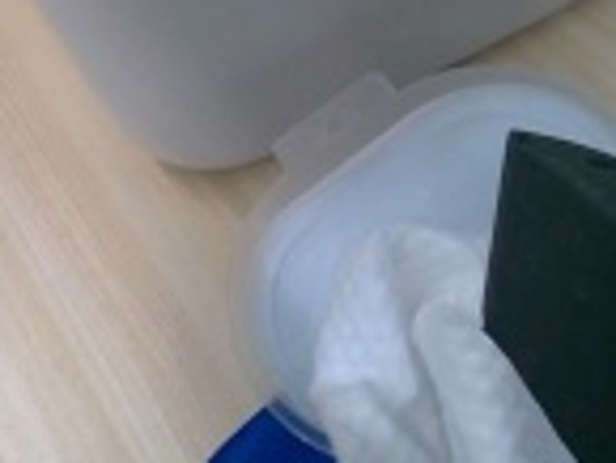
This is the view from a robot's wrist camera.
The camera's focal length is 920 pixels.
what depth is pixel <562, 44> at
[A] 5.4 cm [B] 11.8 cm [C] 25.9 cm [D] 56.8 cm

[C]

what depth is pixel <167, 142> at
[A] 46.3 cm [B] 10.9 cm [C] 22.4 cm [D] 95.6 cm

[C]

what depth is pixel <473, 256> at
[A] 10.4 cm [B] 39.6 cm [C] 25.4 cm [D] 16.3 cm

[D]

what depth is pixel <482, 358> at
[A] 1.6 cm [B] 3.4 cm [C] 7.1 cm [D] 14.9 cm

[D]

